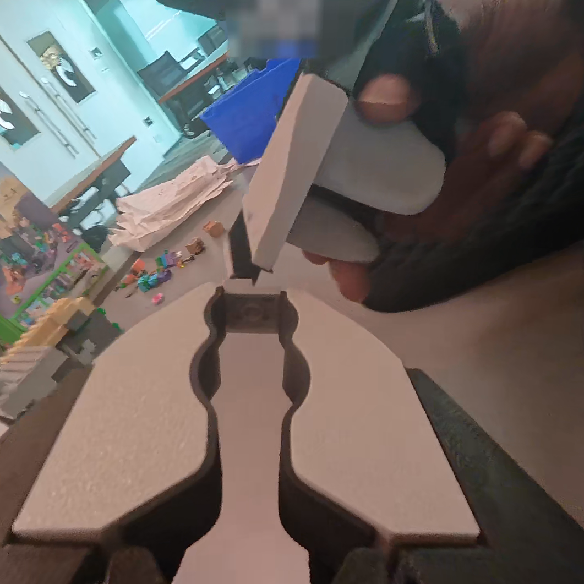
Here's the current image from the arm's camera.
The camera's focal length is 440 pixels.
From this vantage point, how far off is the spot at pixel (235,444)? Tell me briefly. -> Roughly 262 millimeters.
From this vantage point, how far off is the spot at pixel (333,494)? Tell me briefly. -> Roughly 67 millimeters.
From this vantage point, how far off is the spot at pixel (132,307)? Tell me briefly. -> Roughly 541 millimeters.
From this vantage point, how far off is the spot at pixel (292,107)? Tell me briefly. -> Roughly 132 millimeters.
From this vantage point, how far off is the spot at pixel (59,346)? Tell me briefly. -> Roughly 338 millimeters.
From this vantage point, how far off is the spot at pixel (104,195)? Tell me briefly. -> Roughly 2154 millimeters.
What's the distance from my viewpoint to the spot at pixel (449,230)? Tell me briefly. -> Maybe 200 millimeters.
